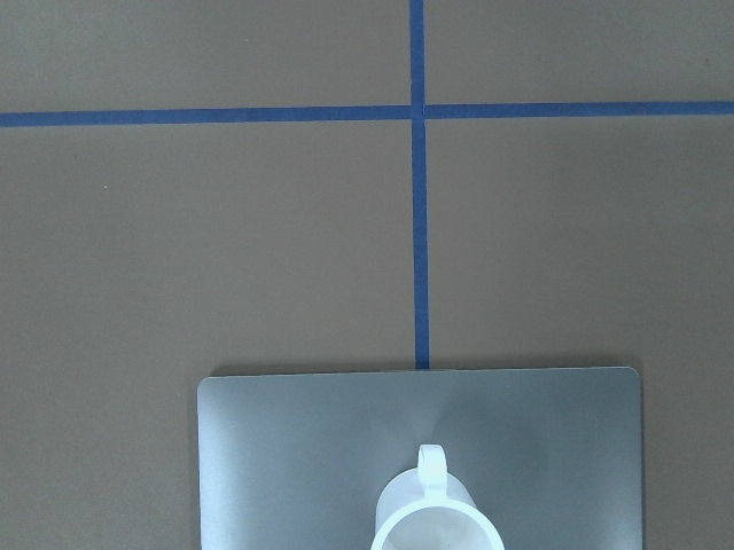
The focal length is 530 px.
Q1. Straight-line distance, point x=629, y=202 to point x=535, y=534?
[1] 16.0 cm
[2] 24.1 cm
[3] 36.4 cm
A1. 2

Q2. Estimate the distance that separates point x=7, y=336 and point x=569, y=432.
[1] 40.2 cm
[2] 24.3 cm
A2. 1

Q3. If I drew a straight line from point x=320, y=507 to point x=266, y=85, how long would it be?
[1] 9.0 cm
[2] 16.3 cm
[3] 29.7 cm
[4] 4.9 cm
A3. 3

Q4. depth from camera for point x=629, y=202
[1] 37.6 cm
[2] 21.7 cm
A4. 1

